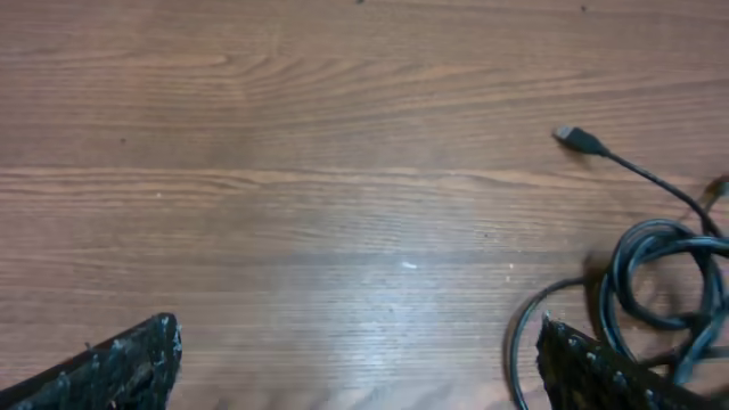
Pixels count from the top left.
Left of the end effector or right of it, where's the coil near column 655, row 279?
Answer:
right
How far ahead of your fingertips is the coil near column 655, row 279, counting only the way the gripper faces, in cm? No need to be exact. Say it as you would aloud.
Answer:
sixteen centimetres
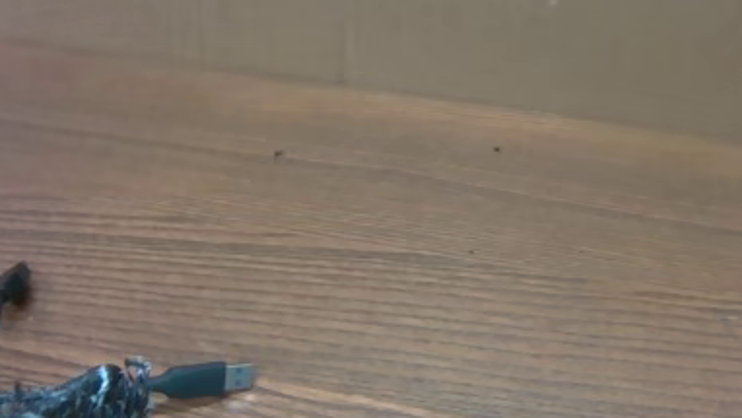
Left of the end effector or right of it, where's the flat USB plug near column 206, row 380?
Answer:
left
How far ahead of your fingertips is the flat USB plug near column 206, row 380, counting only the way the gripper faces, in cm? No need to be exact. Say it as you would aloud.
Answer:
sixteen centimetres
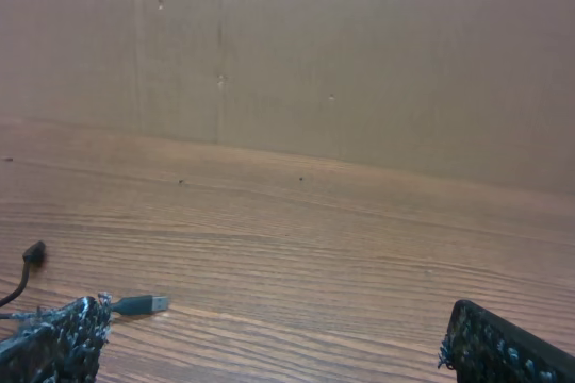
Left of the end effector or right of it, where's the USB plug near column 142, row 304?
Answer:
left
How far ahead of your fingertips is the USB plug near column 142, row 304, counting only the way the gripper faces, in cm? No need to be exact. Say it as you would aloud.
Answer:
sixteen centimetres
